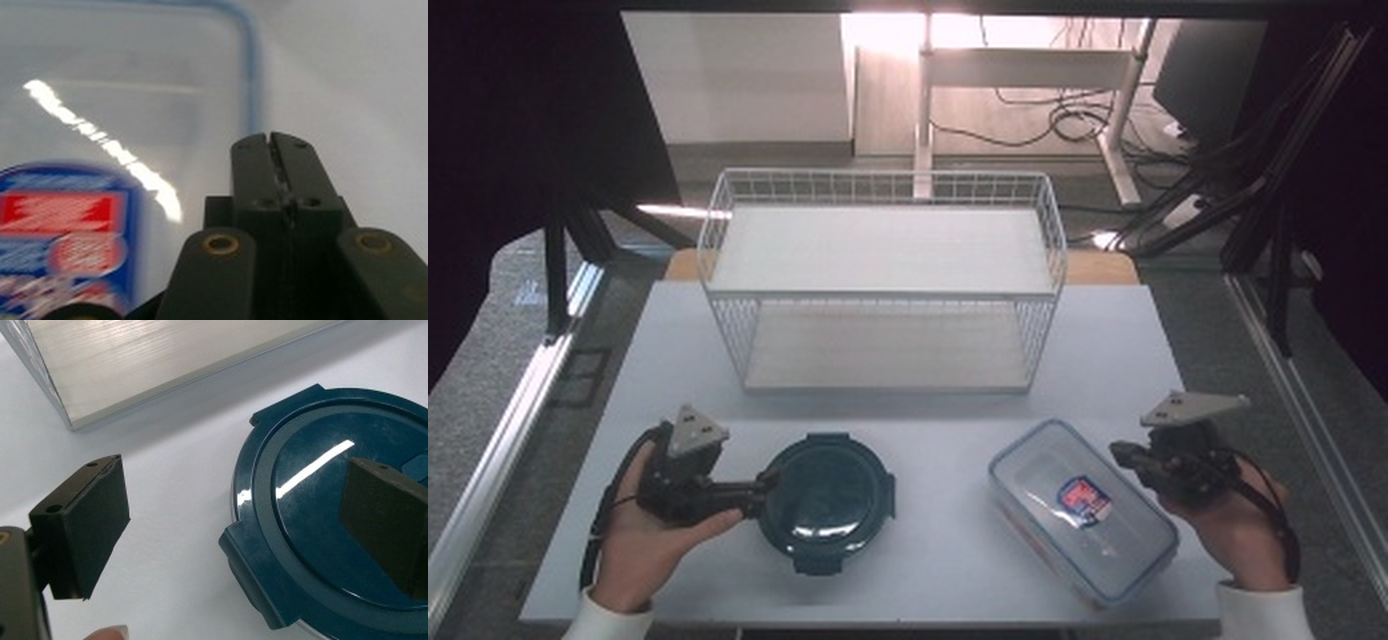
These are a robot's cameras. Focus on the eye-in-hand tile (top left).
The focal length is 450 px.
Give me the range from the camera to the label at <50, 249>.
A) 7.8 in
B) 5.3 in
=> A)
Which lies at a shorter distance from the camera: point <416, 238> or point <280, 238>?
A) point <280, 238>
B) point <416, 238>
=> A)
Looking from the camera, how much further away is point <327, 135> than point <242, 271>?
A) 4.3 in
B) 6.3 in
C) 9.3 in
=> B)
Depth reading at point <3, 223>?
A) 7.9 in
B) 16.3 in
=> A)
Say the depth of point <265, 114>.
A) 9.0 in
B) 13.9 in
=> A)
